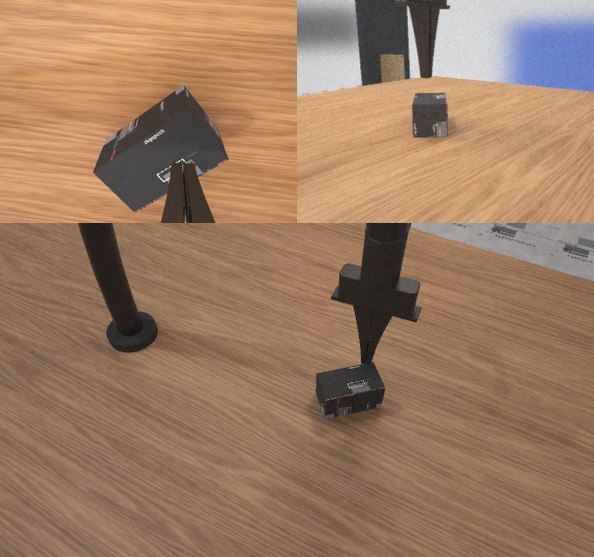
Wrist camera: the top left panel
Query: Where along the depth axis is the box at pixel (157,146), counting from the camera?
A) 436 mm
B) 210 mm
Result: B
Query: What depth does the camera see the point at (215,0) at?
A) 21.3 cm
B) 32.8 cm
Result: A
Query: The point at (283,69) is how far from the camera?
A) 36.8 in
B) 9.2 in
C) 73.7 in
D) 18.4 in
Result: B
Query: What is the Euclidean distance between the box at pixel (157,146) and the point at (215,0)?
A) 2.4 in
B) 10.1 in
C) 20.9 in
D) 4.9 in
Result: D
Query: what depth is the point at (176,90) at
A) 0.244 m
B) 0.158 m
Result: A
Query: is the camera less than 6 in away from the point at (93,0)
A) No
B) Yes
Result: A
